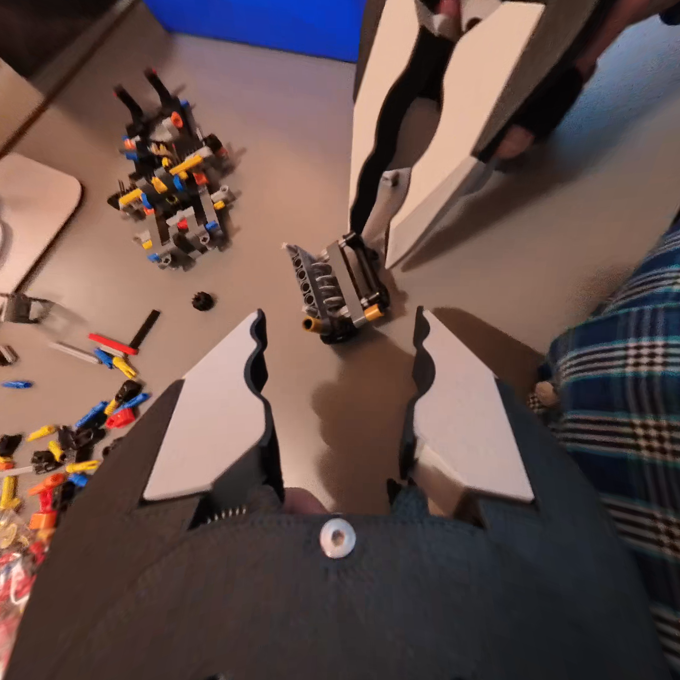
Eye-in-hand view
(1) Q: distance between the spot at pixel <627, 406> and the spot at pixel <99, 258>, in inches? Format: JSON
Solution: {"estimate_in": 13.2}
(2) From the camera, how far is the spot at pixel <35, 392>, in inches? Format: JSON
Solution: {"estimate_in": 8.5}
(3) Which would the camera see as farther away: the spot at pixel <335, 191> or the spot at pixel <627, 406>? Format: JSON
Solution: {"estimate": "spot at pixel <335, 191>"}
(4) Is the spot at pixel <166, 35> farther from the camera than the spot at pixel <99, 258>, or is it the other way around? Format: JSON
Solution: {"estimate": "spot at pixel <166, 35>"}
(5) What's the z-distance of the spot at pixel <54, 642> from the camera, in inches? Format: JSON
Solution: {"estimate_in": 1.6}
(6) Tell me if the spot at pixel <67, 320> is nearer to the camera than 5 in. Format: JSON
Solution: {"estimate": false}
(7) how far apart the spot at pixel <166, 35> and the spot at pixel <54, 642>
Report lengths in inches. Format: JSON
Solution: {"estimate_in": 19.4}
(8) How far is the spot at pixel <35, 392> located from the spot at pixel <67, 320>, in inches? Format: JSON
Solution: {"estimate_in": 2.3}
